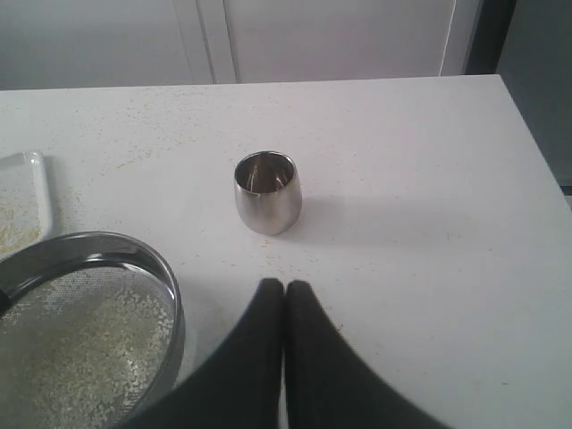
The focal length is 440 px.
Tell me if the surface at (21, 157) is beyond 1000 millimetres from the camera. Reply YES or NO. NO
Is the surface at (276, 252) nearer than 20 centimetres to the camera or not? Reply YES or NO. NO
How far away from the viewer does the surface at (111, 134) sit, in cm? 65.0 centimetres or so.
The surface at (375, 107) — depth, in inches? It's roughly 25.4 inches from the lens.
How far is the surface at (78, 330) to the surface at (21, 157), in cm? Somewhere around 31.3 centimetres.
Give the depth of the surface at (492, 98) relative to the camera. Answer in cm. Looks like 63.5 centimetres.
